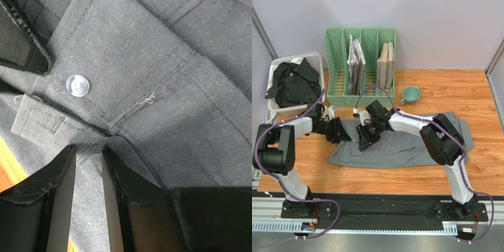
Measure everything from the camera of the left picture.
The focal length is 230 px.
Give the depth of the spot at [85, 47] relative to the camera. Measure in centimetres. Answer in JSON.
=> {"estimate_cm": 11.3}
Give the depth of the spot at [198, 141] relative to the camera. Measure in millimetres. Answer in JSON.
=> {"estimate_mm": 116}
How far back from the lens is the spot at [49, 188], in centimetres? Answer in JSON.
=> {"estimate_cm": 7.6}
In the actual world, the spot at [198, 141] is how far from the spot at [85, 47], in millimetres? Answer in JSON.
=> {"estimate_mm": 73}
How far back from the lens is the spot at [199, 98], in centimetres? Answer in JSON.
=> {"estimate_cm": 10.9}
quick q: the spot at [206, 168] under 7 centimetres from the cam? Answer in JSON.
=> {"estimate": false}
